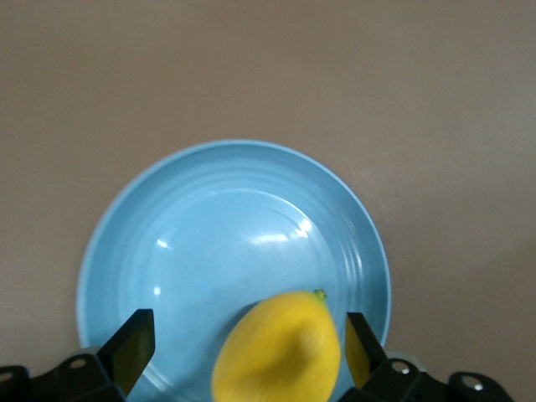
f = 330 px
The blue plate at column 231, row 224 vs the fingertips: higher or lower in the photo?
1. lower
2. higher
2.
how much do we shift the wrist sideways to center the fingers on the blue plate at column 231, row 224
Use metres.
0.017 m left.
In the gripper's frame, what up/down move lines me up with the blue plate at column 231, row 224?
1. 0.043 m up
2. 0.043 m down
1.
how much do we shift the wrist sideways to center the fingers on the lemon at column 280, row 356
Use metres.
0.015 m right.
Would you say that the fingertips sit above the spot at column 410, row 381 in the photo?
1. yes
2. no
1.
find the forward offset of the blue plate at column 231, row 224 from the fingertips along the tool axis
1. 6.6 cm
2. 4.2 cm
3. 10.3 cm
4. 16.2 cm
1.
